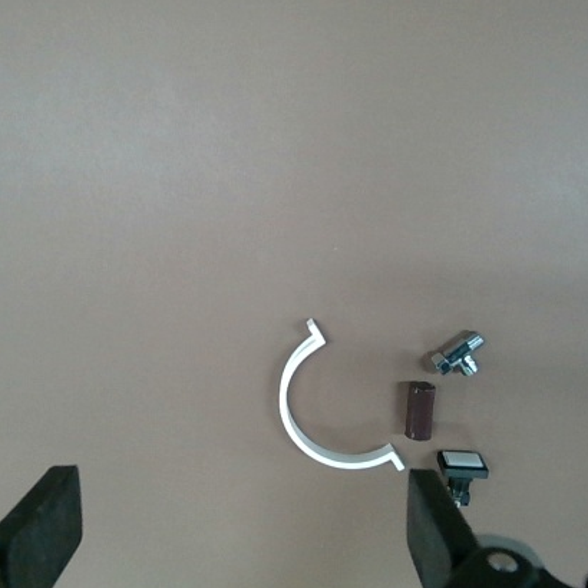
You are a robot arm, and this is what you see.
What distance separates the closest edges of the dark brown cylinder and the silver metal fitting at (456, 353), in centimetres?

approx. 1.6 cm

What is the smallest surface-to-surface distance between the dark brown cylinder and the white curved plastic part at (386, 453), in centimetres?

approx. 2.4 cm

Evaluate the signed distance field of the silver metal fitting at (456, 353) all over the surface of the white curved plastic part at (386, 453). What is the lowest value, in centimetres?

approx. 9.4 cm

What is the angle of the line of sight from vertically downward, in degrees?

approx. 9°

